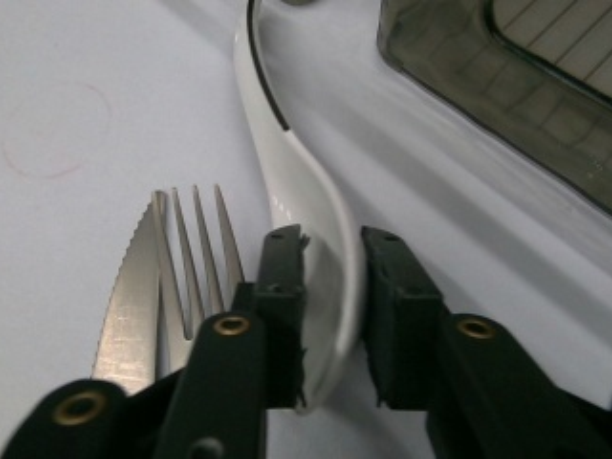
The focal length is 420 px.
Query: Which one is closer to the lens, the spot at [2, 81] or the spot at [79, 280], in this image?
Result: the spot at [79, 280]
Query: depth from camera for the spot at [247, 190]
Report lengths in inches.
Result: 4.9 inches
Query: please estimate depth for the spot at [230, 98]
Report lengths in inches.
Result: 5.5 inches
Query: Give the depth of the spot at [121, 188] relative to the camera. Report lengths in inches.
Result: 5.1 inches
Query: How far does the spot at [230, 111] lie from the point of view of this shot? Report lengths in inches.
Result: 5.4 inches
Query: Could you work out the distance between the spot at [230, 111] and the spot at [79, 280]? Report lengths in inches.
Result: 2.8 inches
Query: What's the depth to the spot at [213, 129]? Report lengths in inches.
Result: 5.3 inches
